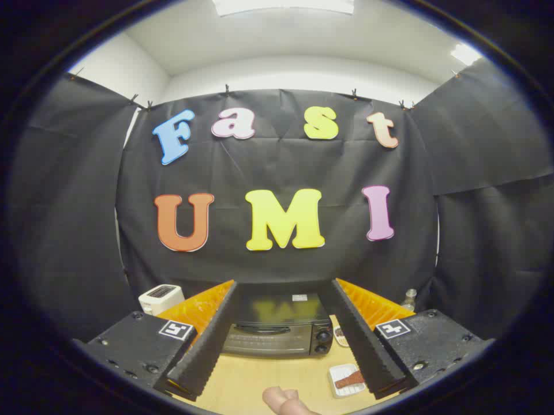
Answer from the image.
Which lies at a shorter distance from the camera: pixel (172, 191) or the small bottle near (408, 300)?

The small bottle near (408, 300) is nearer.

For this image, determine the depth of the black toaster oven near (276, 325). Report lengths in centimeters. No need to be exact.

Estimated at 51 cm.

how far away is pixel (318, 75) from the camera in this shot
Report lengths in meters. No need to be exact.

It's about 0.93 m away.

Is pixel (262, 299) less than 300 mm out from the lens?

no

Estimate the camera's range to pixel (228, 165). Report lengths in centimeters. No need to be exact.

Estimated at 84 cm.

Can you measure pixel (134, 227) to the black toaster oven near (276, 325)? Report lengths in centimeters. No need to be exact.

That's roughly 88 cm.

